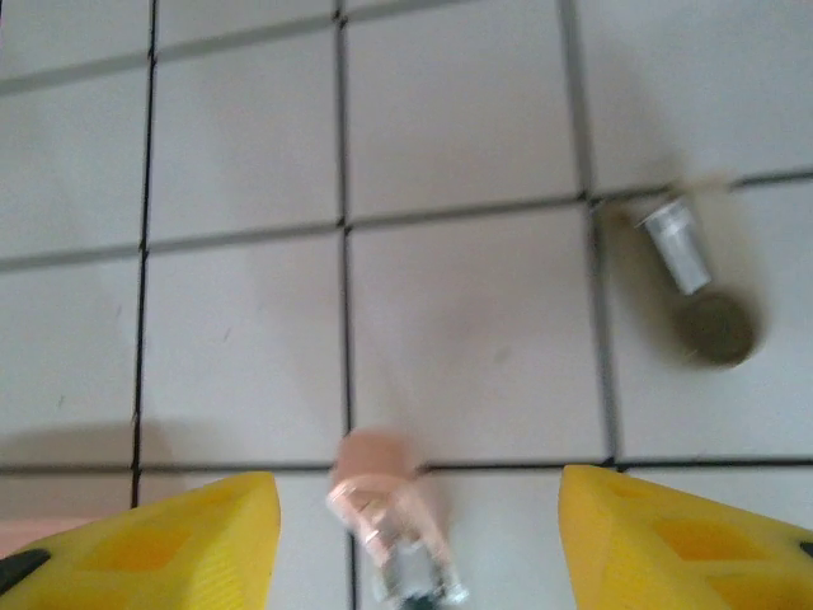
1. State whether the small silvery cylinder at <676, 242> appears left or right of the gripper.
right
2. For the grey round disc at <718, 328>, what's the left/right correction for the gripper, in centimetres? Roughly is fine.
10 cm right
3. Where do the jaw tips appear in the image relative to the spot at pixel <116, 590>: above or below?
above
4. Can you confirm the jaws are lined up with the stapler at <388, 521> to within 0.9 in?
nope
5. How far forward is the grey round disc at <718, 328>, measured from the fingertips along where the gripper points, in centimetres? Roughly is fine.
8 cm
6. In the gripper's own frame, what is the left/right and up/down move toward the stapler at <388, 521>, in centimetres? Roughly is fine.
1 cm left; 6 cm down
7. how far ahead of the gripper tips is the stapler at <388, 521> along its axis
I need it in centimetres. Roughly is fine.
4 cm
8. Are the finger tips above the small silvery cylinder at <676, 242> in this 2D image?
nope
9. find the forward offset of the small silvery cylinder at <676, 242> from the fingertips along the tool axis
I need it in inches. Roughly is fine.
4 in
